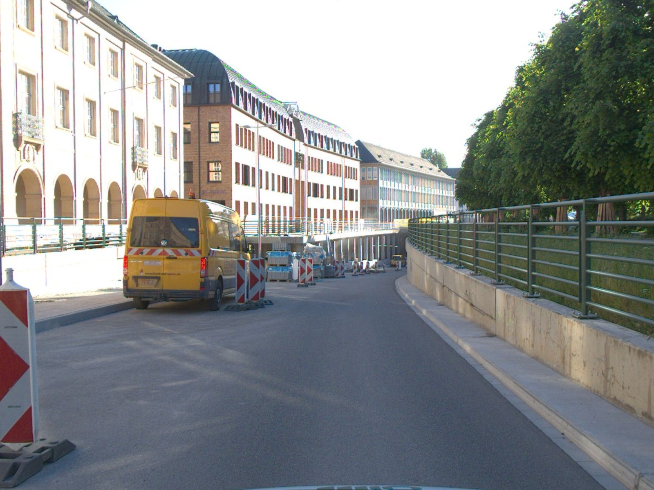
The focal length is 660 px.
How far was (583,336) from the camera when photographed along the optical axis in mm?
6772

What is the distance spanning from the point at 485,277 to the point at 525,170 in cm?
1660

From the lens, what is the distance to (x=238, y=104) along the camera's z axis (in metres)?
68.7

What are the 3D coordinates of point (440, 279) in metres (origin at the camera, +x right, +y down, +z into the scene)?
(3.04, 0.87, 17.72)

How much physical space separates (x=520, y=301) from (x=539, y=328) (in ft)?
3.25

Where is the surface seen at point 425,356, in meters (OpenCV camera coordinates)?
(1.36, 1.48, 9.12)

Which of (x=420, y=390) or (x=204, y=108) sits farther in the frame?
(x=204, y=108)

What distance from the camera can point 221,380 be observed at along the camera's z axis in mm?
7425

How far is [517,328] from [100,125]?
1417 inches

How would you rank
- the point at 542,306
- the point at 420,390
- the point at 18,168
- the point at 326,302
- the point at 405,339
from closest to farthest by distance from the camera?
the point at 420,390, the point at 542,306, the point at 405,339, the point at 326,302, the point at 18,168

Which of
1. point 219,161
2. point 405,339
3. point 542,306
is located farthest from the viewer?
point 219,161

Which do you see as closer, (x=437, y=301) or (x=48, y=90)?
(x=437, y=301)

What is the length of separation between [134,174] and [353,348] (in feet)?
126

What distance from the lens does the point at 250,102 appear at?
72.9m

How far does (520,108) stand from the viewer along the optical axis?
32715 millimetres

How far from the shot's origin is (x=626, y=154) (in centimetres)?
1980

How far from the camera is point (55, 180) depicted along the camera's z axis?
34867 mm

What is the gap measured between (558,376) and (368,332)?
4984 millimetres

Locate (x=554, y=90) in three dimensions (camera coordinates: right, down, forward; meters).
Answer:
(9.05, -5.85, 26.05)

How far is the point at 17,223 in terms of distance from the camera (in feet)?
102

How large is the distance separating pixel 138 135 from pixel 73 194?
10574mm

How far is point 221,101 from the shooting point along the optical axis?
6615cm

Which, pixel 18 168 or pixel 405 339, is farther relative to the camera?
pixel 18 168
